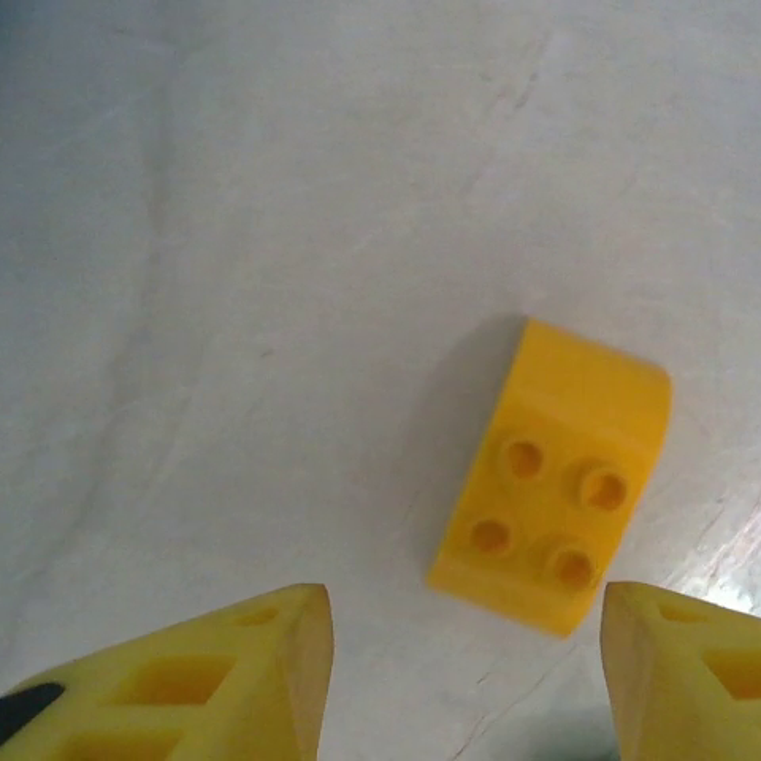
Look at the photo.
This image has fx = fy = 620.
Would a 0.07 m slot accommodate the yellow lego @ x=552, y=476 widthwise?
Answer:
yes
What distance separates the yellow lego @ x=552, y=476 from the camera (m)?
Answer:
0.117
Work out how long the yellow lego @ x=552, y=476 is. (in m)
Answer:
0.057
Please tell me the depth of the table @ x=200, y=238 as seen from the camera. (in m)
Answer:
0.134
